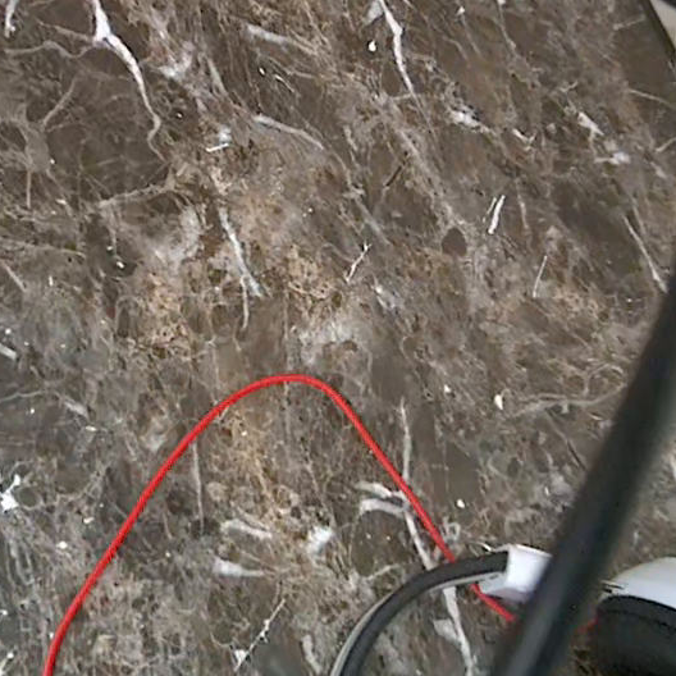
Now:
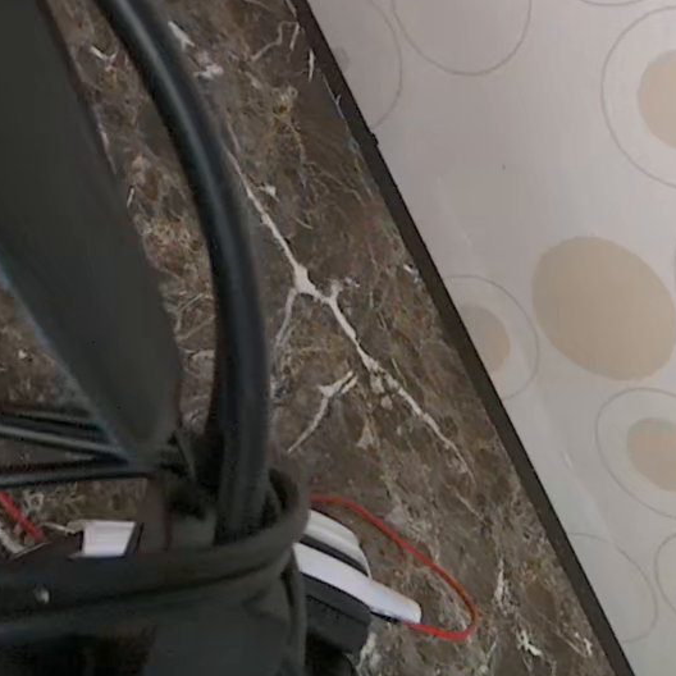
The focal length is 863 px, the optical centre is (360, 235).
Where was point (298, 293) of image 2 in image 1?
out of view
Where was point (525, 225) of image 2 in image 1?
out of view
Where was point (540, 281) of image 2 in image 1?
out of view
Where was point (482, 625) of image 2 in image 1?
out of view
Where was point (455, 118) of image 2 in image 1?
out of view
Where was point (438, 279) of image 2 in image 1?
out of view
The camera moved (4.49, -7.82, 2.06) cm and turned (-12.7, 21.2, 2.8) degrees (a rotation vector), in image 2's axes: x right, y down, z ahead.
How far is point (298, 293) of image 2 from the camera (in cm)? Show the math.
Same point in image 1: out of view, so can't triangulate
Depth ≈ 54.3 cm
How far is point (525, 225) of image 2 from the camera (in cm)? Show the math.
Same point in image 1: out of view, so can't triangulate
Depth ≈ 59.8 cm
